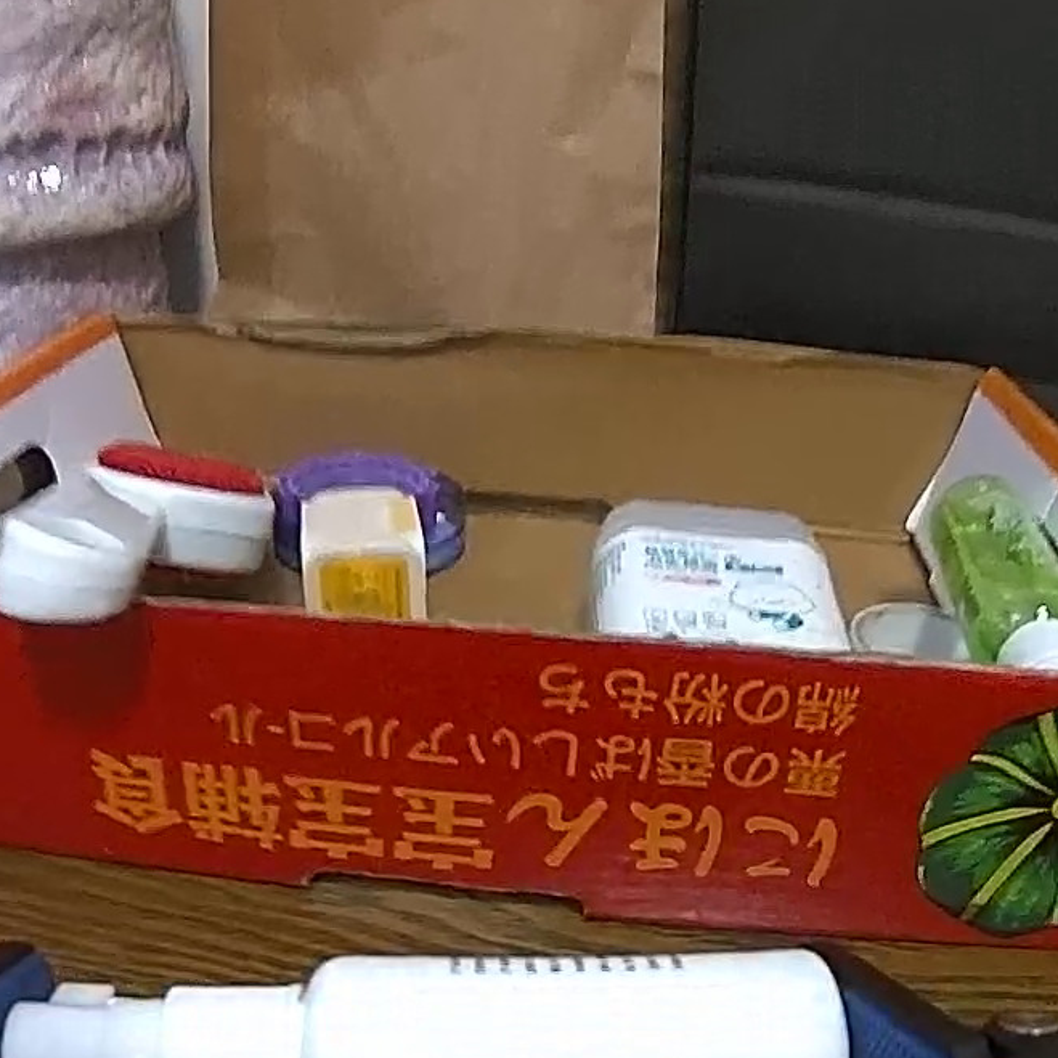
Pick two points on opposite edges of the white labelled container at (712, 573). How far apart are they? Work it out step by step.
True size ≈ 6.2 cm
Opposite edges: (591, 564), (834, 585)
Size in the image = √((834 - 591)² + (585 - 564)²) = 244 px
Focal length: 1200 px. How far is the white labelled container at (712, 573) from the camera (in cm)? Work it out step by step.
Depth = focal length · true size / size in the image = 1200 · 6.2 / 244 = 30.5 cm
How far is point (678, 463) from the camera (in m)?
0.418
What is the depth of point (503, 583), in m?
0.382
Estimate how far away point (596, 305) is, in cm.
45.6
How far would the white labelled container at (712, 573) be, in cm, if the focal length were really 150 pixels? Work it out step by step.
Depth = focal length · true size / size in the image = 150 · 6.2 / 244 = 3.8 cm
